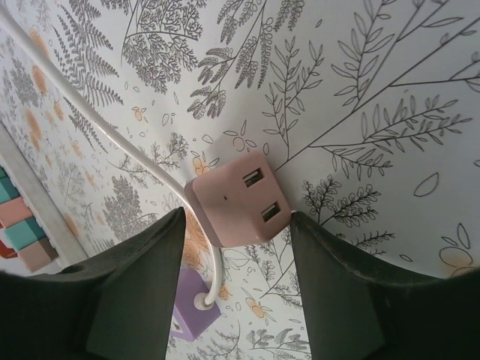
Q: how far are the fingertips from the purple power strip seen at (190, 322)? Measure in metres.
0.142
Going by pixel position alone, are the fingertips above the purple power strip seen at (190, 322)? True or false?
True
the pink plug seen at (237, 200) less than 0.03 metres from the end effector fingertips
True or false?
True
